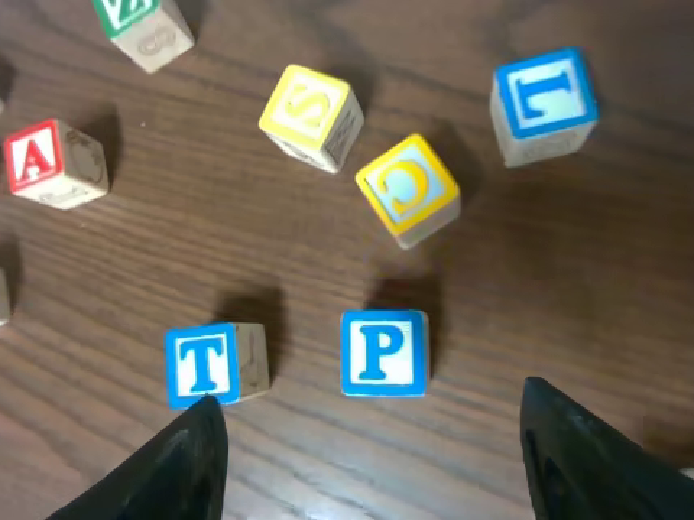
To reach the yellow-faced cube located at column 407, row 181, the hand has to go right.
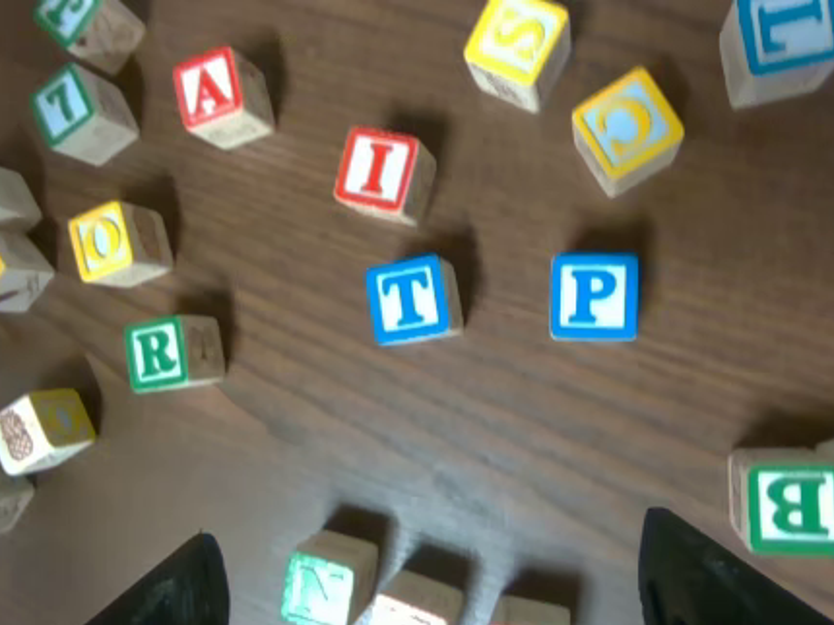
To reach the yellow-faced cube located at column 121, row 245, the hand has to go left.
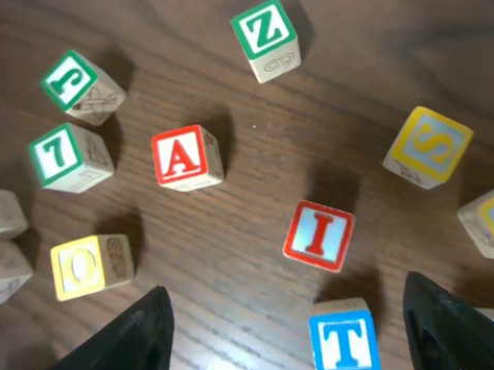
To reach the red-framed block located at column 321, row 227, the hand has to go right.
